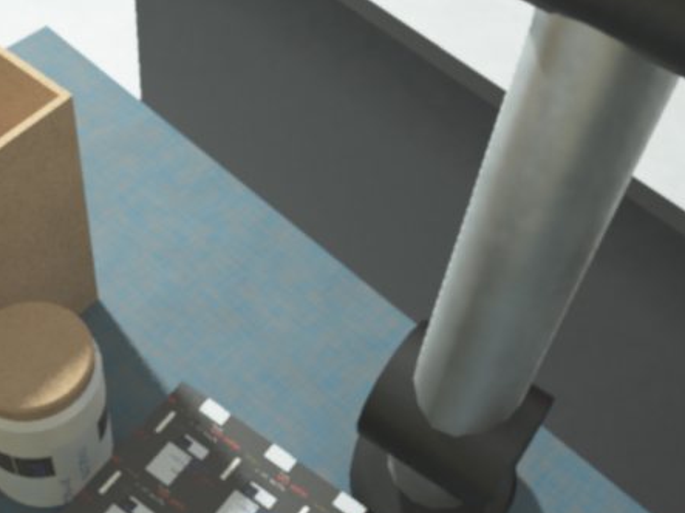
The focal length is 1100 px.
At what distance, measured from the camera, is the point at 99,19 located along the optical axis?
238.2 cm

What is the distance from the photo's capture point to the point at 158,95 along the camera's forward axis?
1.183 meters

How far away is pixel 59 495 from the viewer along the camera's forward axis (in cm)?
71.6

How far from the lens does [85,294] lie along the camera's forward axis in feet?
2.674

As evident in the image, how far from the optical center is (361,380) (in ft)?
2.678

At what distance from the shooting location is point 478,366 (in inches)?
23.32

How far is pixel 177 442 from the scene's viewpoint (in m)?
0.737

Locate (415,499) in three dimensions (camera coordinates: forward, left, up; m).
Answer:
(0.723, -0.047, -0.159)

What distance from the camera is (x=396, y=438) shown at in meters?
0.666

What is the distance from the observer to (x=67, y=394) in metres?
0.637
